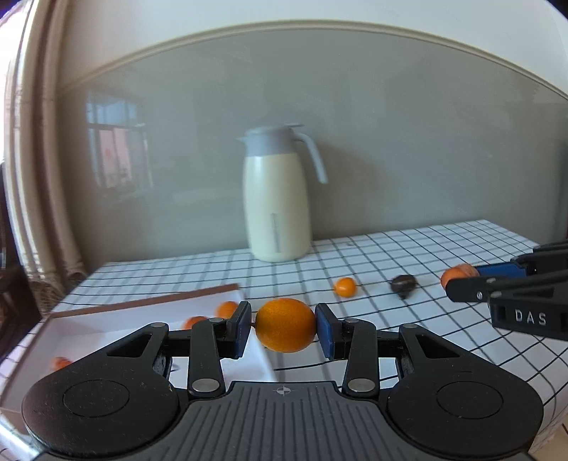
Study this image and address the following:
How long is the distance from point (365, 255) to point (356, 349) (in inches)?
18.84

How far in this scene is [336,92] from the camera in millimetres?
555

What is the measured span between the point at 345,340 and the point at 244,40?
680 mm

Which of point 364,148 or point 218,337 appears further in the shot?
point 364,148

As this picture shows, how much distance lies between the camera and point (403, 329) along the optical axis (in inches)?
3.58

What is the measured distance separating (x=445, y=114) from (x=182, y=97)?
2.279 ft

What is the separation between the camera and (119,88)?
0.51 m

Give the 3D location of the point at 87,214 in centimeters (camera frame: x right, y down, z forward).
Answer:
(-56.1, -8.8, 60.4)

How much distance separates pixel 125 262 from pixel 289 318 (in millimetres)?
642

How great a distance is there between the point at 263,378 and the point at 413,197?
0.60 meters

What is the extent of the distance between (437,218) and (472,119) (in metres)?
0.33

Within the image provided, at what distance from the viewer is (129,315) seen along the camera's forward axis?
0.34m

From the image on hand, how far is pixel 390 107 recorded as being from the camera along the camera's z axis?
1.866ft

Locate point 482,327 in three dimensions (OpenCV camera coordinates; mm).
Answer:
(264, 109, 267)

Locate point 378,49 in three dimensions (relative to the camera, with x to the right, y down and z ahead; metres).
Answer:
(0.245, -0.504, 0.516)

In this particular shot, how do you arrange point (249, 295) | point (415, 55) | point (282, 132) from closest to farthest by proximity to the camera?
1. point (249, 295)
2. point (282, 132)
3. point (415, 55)

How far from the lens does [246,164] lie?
1.681ft

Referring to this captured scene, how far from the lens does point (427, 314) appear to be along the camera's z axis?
32.3 centimetres

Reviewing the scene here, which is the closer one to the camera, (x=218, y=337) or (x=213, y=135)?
(x=218, y=337)

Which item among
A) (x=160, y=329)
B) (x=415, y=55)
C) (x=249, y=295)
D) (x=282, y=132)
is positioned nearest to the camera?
(x=160, y=329)

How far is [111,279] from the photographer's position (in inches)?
20.60

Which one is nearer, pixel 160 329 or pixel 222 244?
pixel 160 329

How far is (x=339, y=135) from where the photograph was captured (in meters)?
0.59
